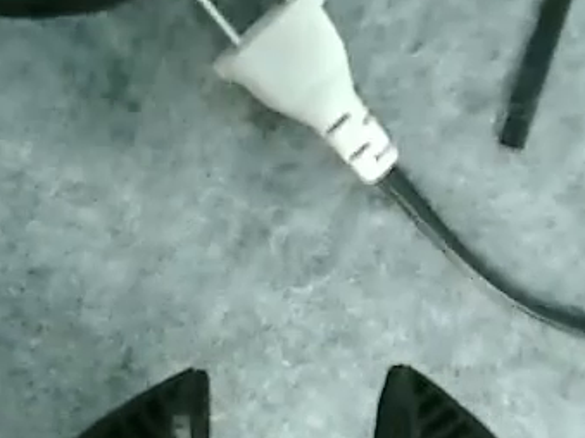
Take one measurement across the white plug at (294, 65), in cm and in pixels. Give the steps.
Real size ≈ 2.0 cm
Opposite edges: (267, 103), (329, 19)
Size in pixels = √((329 - 267)² + (103 - 19)²) = 104 px
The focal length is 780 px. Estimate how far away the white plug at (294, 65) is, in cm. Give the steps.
Depth = focal length · real size / size in pixels = 780 · 2.0 / 104 = 15.0 cm
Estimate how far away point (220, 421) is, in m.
0.177
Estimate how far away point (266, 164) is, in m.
0.160
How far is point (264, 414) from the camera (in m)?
0.177
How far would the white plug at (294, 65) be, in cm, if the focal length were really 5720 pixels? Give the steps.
Depth = focal length · real size / size in pixels = 5720 · 2.0 / 104 = 110.0 cm
